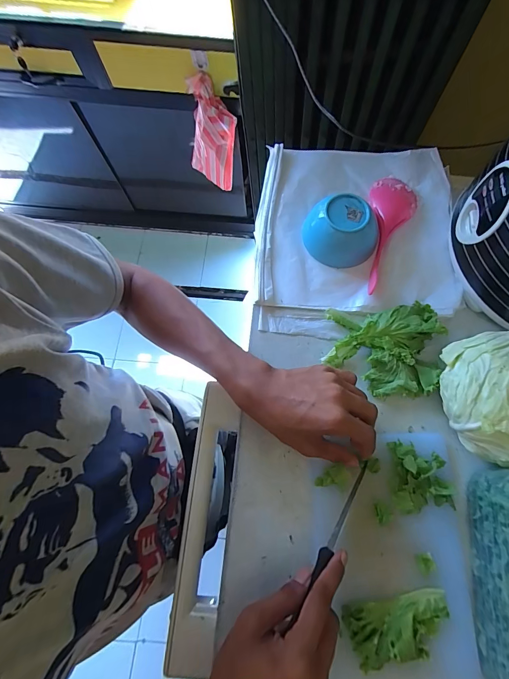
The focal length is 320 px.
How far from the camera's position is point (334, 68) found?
44.7 cm

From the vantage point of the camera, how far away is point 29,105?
3.203 ft

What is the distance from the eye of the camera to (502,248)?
300mm

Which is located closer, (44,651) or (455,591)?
(44,651)

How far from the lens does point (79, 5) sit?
2.518ft

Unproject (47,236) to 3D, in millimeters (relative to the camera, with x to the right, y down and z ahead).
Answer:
(-174, -90, 287)

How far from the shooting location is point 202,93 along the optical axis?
2.685 feet

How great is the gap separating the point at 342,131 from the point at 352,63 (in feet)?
0.368

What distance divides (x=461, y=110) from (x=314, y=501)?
634 millimetres

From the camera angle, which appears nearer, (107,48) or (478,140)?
(478,140)

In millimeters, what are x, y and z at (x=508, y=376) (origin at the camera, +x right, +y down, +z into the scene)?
(247, 34, 296)

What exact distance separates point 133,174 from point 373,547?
1863 millimetres

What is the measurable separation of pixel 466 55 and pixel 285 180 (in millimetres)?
317

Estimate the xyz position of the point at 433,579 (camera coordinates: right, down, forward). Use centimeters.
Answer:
(17.5, 22.8, 32.2)

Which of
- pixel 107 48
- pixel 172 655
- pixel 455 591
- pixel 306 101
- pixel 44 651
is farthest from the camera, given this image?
pixel 107 48

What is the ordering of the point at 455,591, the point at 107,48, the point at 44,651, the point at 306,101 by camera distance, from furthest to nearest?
1. the point at 107,48
2. the point at 306,101
3. the point at 455,591
4. the point at 44,651

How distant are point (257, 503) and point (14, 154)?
2021 mm

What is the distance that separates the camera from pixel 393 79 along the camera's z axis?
1.482 ft

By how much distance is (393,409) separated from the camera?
373 millimetres

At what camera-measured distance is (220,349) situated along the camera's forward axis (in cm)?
35.7

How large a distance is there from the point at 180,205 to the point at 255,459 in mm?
1717

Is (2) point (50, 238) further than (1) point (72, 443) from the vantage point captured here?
Yes

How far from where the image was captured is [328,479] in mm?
348
